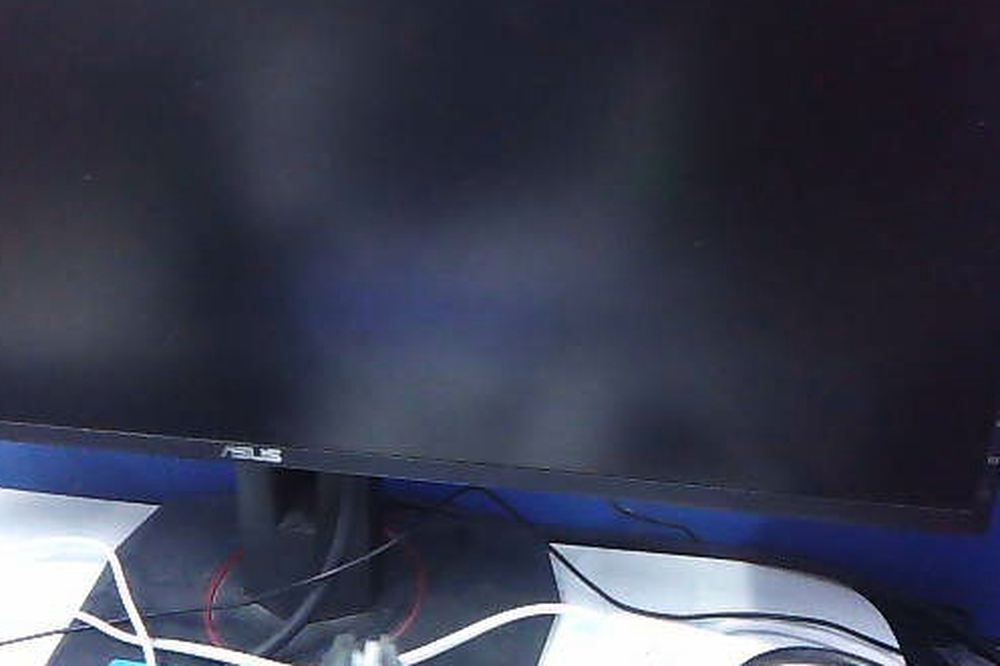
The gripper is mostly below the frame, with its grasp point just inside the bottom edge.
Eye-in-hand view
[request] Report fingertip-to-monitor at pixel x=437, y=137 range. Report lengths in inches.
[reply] Approx. 10.5 inches.
